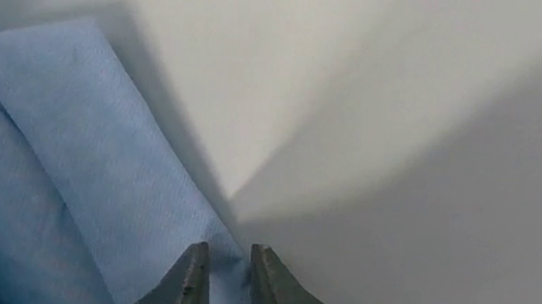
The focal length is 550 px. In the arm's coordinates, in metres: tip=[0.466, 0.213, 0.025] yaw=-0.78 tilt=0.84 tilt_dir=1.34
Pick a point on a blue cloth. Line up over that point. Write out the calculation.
Blue cloth: at (2, 165)
Where the gripper would land: (242, 240)
Gap right in the picture ~ -0.081 m
Gap up in the picture ~ 0.017 m
Picture right, in the arm's axes = (cos(yaw), sin(yaw)) = (cos(-0.78), sin(-0.78)) = (0.711, -0.703)
Picture up, in the arm's axes = (-sin(yaw), cos(yaw)) = (0.703, 0.711)
Move = gap right * picture right + gap up * picture up = -0.081 * (0.711, -0.703) + 0.017 * (0.703, 0.711) = (-0.046, 0.069) m
Goal = tip + move = (0.466, 0.213) + (-0.046, 0.069) = (0.420, 0.282) m
Distance to move = sqrt((-0.046)**2 + 0.069**2) = 0.083 m
Lined up before moving (within 0.02 m)? 0.083 >= 0.02, so no
